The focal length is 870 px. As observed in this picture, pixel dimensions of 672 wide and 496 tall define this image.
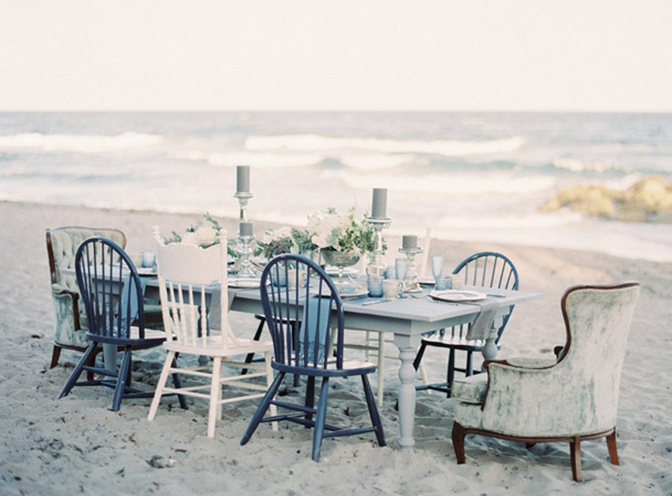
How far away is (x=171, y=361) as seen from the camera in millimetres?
4289

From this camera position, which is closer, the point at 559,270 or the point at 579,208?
the point at 559,270

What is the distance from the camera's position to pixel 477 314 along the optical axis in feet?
13.6

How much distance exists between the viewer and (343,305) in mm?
3947

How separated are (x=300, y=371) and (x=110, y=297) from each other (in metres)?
1.21

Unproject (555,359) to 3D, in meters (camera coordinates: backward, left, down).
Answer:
(-3.84, -0.97, 0.49)

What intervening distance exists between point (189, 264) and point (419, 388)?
60.2 inches

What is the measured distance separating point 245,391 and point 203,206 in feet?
45.9

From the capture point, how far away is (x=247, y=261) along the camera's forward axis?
4.80 meters

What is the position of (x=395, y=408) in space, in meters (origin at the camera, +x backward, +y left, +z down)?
(-4.82, -0.33, 0.89)

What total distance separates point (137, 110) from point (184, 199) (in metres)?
10.5

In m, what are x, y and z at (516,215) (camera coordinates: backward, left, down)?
(-17.67, -3.67, -0.66)

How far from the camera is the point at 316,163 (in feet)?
81.1

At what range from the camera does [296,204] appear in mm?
19234

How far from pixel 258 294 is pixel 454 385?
1.04 m

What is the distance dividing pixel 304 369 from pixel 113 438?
0.94 m

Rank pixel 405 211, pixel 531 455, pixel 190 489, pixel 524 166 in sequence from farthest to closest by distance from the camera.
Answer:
pixel 524 166 > pixel 405 211 > pixel 531 455 > pixel 190 489

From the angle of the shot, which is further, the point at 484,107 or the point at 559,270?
the point at 484,107

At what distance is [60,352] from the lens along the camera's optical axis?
17.9 feet

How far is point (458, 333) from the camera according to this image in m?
5.59

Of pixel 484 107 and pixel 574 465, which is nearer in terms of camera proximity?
pixel 574 465

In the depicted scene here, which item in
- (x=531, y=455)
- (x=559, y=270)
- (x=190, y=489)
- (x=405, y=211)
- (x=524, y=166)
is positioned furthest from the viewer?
(x=524, y=166)

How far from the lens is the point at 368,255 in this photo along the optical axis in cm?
450
